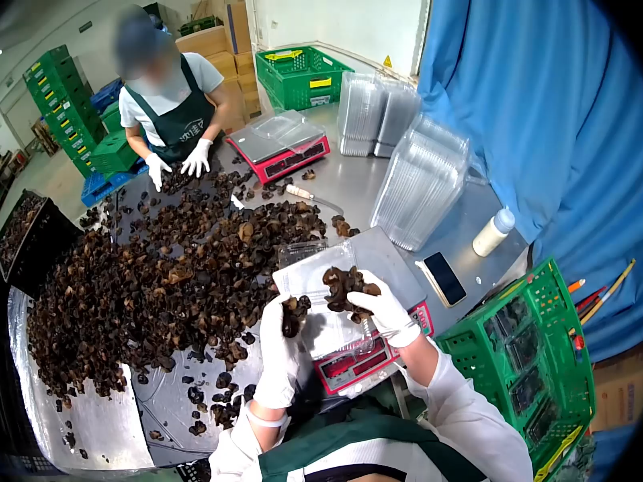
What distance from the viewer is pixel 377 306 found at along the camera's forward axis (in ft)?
1.228

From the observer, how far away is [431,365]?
348 mm

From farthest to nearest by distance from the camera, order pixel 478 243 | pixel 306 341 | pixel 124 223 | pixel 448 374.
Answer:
pixel 124 223
pixel 478 243
pixel 306 341
pixel 448 374

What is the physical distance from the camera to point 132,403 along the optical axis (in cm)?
43.4

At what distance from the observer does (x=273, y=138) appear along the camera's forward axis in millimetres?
794

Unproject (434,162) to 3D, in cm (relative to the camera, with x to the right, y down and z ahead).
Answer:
(27.8, -19.2, 53.7)

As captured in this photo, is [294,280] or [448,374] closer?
[448,374]

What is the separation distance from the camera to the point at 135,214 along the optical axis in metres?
0.767

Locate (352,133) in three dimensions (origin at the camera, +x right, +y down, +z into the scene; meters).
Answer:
(0.116, -0.390, 0.836)

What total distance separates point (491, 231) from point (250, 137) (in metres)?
0.863

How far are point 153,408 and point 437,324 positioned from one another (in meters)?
0.836

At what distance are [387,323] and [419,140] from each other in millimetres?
449

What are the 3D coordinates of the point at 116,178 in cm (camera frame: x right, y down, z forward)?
(-204.9, -65.8, 179.9)

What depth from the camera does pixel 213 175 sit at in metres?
0.856

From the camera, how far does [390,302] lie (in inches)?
14.92

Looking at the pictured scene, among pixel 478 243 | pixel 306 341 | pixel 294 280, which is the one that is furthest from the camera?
pixel 478 243

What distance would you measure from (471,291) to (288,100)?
1185 mm

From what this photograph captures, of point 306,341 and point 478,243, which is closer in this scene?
point 306,341

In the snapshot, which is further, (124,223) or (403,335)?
(124,223)

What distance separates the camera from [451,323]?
24.54 inches

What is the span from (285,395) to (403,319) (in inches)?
8.67

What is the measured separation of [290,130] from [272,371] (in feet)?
2.573

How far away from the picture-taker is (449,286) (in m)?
0.651
